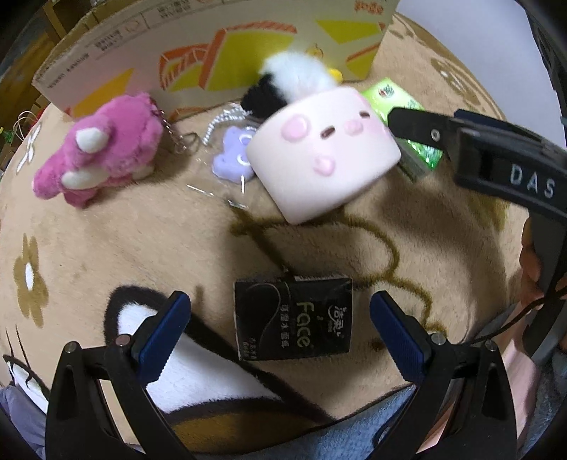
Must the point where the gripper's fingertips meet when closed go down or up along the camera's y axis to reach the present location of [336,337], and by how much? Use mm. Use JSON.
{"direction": "down", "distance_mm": 25}

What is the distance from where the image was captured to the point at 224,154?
135mm

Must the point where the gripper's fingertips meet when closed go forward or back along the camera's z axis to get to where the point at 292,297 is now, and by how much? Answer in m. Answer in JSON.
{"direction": "back", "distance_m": 0.020}

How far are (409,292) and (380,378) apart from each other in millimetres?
70

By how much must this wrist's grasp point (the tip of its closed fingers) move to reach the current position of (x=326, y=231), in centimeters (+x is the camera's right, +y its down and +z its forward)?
(2.9, -3.4, 0.5)

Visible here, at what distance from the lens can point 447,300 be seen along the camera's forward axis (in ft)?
0.443

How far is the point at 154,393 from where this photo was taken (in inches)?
4.43

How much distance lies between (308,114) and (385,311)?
96 mm

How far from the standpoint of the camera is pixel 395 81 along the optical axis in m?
0.159

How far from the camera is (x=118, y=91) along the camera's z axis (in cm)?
8.9

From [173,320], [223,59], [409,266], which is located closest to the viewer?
[173,320]

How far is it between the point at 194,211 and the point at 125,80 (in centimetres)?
10.2

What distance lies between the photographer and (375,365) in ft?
0.415

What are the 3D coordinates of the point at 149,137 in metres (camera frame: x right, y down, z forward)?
(-0.070, -0.050, 0.094)

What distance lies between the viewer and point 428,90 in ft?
0.530

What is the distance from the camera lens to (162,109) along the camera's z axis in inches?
5.01

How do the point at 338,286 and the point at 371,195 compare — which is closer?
the point at 338,286

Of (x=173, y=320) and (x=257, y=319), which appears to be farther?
(x=257, y=319)

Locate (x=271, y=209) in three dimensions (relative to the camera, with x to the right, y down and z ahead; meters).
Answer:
(-0.006, -0.014, 0.136)

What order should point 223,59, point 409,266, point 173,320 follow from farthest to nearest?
point 409,266
point 223,59
point 173,320

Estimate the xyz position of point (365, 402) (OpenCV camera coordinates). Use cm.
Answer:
(6.6, 13.4, 12.2)

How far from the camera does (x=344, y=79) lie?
152 millimetres

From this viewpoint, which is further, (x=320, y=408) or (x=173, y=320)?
(x=320, y=408)

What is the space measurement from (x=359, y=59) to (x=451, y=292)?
206mm

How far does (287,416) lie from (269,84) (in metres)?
0.226

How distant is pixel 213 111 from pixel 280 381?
20.5 cm

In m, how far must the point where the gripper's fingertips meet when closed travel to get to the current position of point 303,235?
0.035
